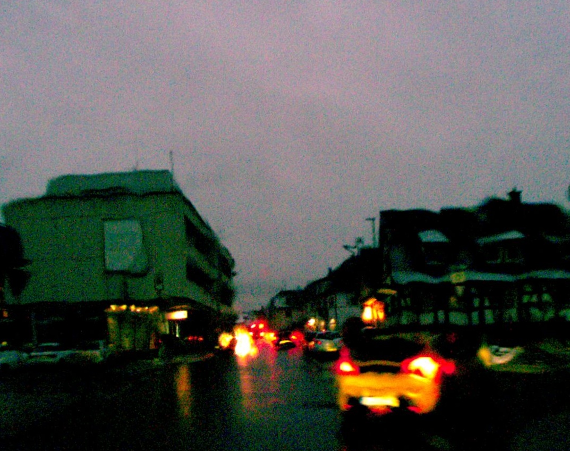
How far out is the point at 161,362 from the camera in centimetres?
2596

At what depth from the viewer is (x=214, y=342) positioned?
4452 cm

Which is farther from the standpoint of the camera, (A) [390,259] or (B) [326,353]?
(A) [390,259]

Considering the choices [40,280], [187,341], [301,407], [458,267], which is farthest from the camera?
[187,341]

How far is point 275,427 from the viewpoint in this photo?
749 centimetres

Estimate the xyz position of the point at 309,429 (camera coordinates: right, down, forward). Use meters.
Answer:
(0.35, 2.99, 7.33)

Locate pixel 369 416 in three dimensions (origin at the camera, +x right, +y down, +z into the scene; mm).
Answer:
(1236, 2752, 7255)

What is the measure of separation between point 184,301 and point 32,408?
25.3m

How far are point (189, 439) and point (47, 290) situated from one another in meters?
33.1

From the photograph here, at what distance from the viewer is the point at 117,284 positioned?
36.1 meters

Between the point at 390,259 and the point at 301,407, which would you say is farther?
the point at 390,259

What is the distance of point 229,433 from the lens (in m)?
7.21

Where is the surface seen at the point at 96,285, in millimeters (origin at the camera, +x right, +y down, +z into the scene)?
(-13437, 4188, 36163)

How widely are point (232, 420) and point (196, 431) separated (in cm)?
101

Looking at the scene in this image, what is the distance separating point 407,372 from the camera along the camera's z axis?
724 centimetres

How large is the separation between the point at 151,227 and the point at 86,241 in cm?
473

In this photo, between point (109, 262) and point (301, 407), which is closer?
point (301, 407)

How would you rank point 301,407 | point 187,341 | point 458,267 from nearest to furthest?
point 301,407, point 458,267, point 187,341

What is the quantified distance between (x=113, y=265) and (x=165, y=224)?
15.1 ft

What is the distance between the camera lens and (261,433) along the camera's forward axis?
7230 millimetres

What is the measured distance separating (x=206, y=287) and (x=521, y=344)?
108 ft

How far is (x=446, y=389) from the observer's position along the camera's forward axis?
751 cm

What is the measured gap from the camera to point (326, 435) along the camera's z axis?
719 centimetres
